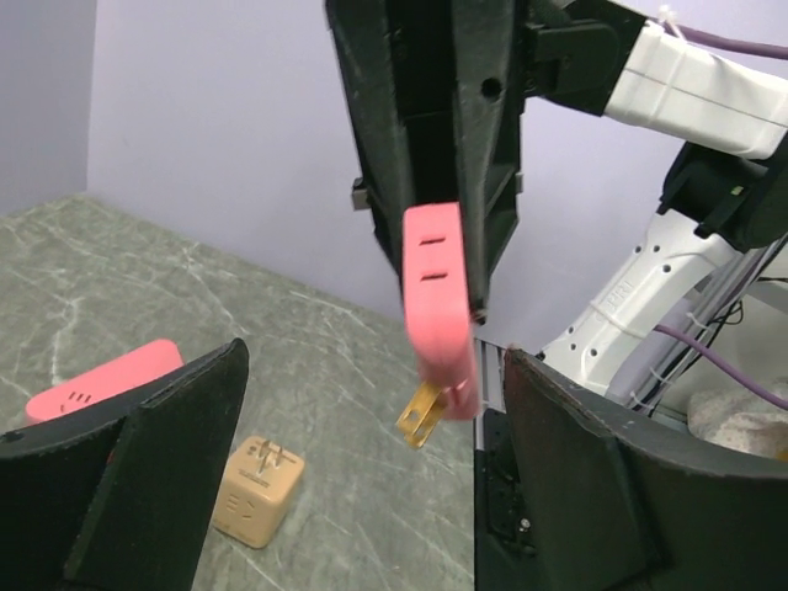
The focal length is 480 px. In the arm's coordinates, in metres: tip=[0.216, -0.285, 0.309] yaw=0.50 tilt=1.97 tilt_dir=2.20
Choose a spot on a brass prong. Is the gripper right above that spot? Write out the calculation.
Brass prong: pixel (422, 413)
Going straight down, the gripper lands at: (373, 355)
Gap right in the image ≈ 0.017 m
Gap up in the image ≈ -0.014 m
Image right, in the arm's axes = (cos(yaw), sin(yaw)) = (cos(0.50), sin(0.50)) = (0.878, 0.479)
Image up, in the arm's axes = (-sin(yaw), cos(yaw)) = (-0.479, 0.878)
Move = gap right * image right + gap up * image up = 0.017 * (0.878, 0.479) + (-0.014) * (-0.479, 0.878) = (0.022, -0.004) m
Goal = tip + move = (0.216, -0.285) + (0.022, -0.004) = (0.238, -0.289) m
Distance to move = sqrt(0.022^2 + (-0.004)^2) = 0.022 m
Lined up (within 0.02 m)? 0.022 >= 0.02, so no
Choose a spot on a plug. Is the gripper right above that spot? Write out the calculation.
Plug: pixel (261, 477)
Going straight down, the gripper lands at: (373, 355)
Gap right in the image ≈ -0.027 m
Gap up in the image ≈ 0.149 m (measured in the arm's xy plane; from this camera angle, the point appears below the landing spot)
Image right, in the arm's axes = (cos(yaw), sin(yaw)) = (cos(0.50), sin(0.50)) = (0.878, 0.479)
Image up, in the arm's axes = (-sin(yaw), cos(yaw)) = (-0.479, 0.878)
Move = gap right * image right + gap up * image up = -0.027 * (0.878, 0.479) + 0.149 * (-0.479, 0.878) = (-0.095, 0.118) m
Goal = tip + move = (0.216, -0.285) + (-0.095, 0.118) = (0.121, -0.167) m
Distance to move = sqrt((-0.095)^2 + 0.118^2) = 0.151 m
Lined up (within 0.02 m)? 0.151 >= 0.02, so no
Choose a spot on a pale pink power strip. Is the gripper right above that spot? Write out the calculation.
Pale pink power strip: pixel (156, 357)
Going straight down, the gripper lands at: (373, 355)
Gap right in the image ≈ -0.159 m
Gap up in the image ≈ 0.264 m
Image right, in the arm's axes = (cos(yaw), sin(yaw)) = (cos(0.50), sin(0.50)) = (0.878, 0.479)
Image up, in the arm's axes = (-sin(yaw), cos(yaw)) = (-0.479, 0.878)
Move = gap right * image right + gap up * image up = -0.159 * (0.878, 0.479) + 0.264 * (-0.479, 0.878) = (-0.266, 0.156) m
Goal = tip + move = (0.216, -0.285) + (-0.266, 0.156) = (-0.050, -0.129) m
Distance to move = sqrt((-0.266)^2 + 0.156^2) = 0.308 m
Lined up (within 0.02 m)? 0.308 >= 0.02, so no
